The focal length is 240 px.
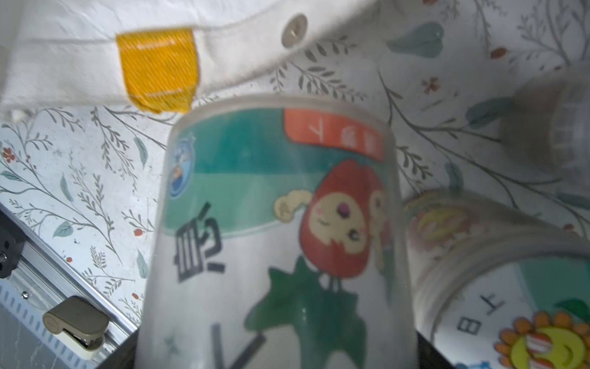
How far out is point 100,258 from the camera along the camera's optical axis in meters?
0.242

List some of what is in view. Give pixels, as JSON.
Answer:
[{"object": "large seed jar", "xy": [280, 259]}]

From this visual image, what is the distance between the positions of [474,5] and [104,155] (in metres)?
0.300

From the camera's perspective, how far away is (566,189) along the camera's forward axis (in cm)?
16.5

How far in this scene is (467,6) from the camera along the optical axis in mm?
155

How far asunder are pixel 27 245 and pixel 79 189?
0.377 ft

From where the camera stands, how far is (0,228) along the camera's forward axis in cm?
24.8

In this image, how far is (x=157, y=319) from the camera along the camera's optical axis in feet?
0.192

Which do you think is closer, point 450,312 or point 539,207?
point 450,312

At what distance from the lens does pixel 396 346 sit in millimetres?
64

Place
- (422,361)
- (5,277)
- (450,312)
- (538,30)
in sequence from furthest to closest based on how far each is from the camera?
(5,277) > (538,30) > (450,312) > (422,361)

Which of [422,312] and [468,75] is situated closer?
[422,312]

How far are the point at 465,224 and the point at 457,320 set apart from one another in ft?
0.141

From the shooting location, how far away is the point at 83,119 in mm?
213

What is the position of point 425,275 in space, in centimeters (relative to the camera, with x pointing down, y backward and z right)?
(3.9, -11.5, 5.9)

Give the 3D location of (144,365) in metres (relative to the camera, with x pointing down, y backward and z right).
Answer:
(0.043, -0.058, -0.038)

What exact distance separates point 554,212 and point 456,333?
126 millimetres

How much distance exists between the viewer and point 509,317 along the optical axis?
0.324 feet
